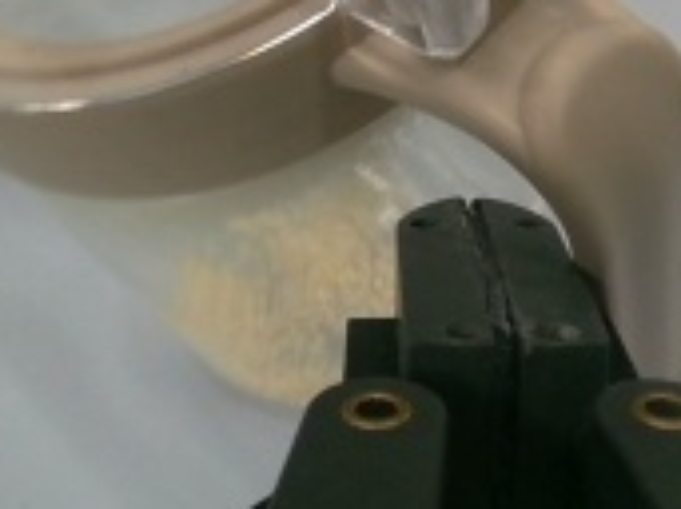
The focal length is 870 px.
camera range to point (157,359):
18 cm
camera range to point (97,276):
19 cm
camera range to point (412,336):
8 cm
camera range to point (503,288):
9 cm
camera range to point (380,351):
9 cm
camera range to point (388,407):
7 cm
